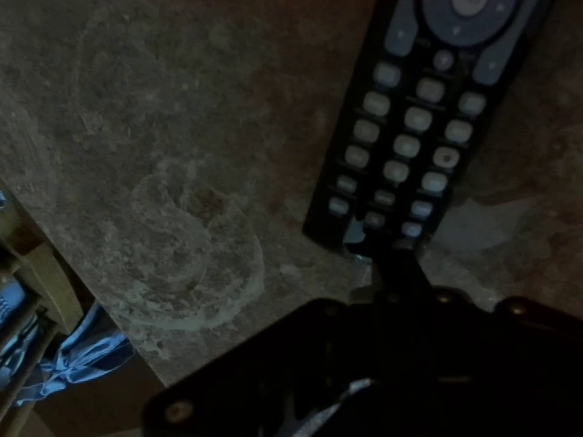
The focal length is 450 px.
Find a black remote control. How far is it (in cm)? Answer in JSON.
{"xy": [447, 44], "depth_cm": 13.0}
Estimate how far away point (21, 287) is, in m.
0.556
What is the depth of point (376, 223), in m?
0.167
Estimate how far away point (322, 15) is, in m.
0.161
